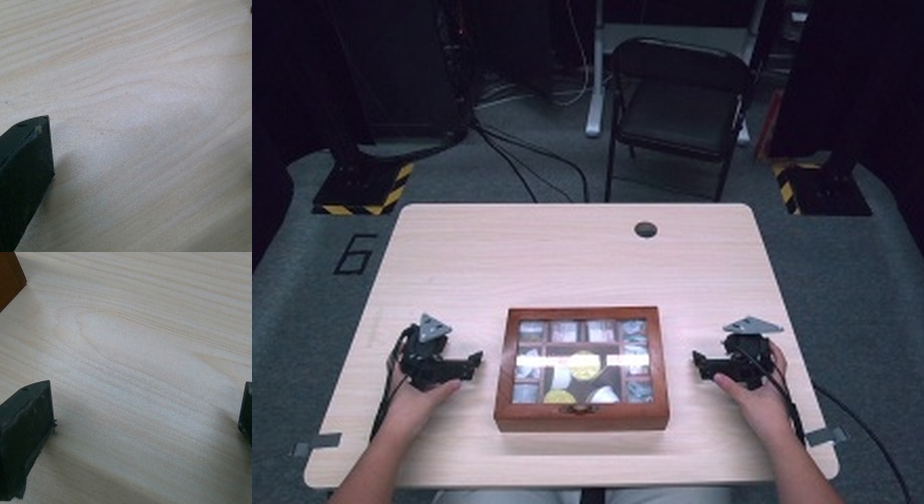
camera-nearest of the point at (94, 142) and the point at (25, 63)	the point at (94, 142)
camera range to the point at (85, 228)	9.1 centimeters
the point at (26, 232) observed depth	9.3 centimeters
